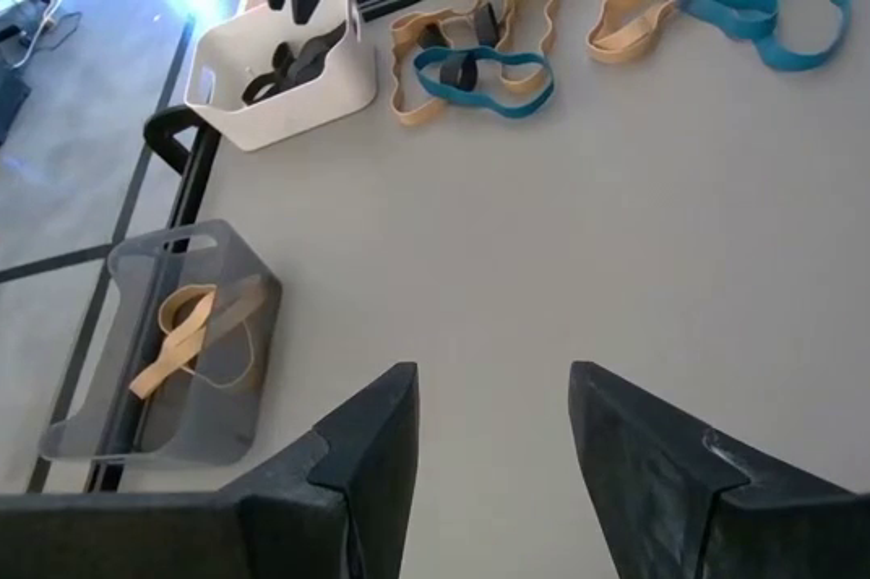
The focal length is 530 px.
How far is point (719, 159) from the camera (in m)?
0.399
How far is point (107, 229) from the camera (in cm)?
211.1
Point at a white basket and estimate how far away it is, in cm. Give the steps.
Location: (236, 47)
Edge pixels: (187, 105), (361, 38)
Size in the image = √((361 − 187)² + (105 − 38)²) = 186 px
True size ≈ 19.9 cm
Distance from the camera = focal length × true size / size in the image = 530 × 19.9 / 186 = 56.7 cm
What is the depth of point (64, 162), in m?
2.456
